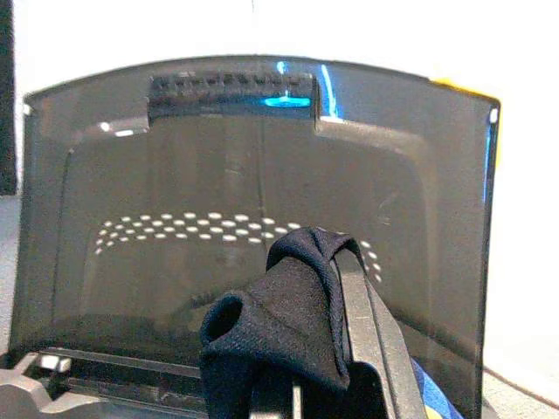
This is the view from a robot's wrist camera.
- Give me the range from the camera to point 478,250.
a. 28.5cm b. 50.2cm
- a. 28.5cm
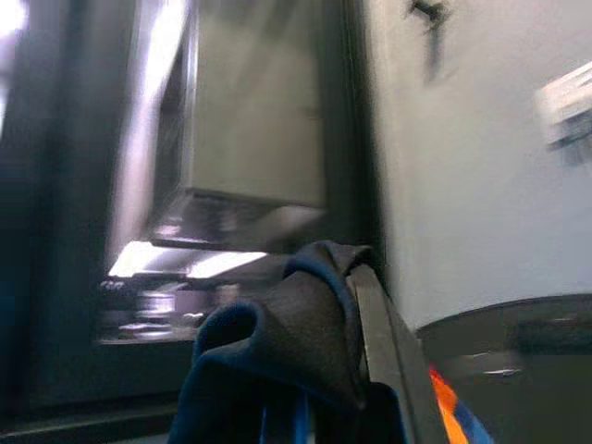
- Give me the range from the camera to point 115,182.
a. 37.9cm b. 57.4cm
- b. 57.4cm
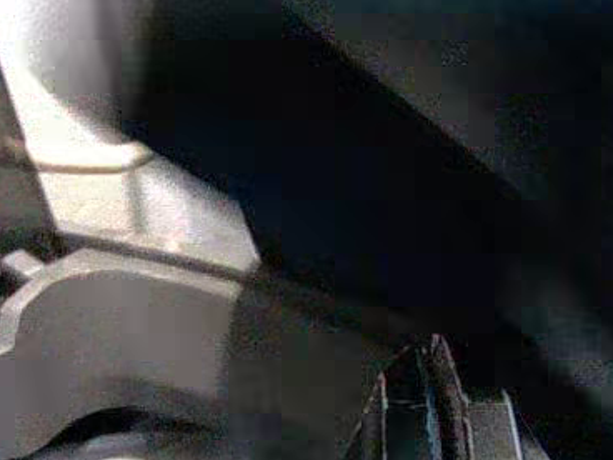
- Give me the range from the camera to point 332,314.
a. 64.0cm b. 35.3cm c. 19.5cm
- b. 35.3cm
